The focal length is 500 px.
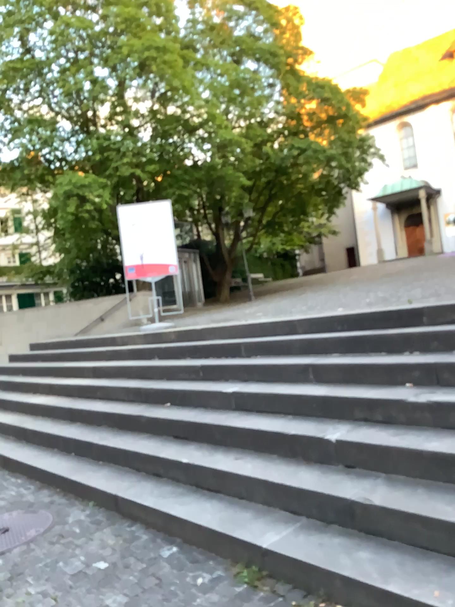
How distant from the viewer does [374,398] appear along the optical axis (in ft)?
10.0

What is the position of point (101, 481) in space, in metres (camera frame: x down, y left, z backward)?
(1.30, 0.87, -3.52)

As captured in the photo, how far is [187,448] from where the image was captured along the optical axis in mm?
3490

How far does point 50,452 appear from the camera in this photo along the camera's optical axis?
4.41 m

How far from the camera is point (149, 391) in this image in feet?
15.7

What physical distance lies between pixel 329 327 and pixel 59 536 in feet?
8.13

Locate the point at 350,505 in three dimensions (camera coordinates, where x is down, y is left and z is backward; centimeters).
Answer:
(95, -57, -230)

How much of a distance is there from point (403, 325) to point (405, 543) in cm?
179

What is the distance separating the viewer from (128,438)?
13.1ft

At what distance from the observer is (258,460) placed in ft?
9.86

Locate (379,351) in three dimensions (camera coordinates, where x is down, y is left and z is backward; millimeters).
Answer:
(382, -1079, -3535)

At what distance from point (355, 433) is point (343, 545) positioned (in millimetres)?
727

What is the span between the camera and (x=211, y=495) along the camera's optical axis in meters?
2.96

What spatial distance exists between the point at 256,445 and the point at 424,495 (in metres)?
1.19

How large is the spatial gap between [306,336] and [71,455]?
2.24m

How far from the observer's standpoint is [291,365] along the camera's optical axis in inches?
157

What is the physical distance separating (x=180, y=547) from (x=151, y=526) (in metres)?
0.34

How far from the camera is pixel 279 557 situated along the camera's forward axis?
87.1 inches
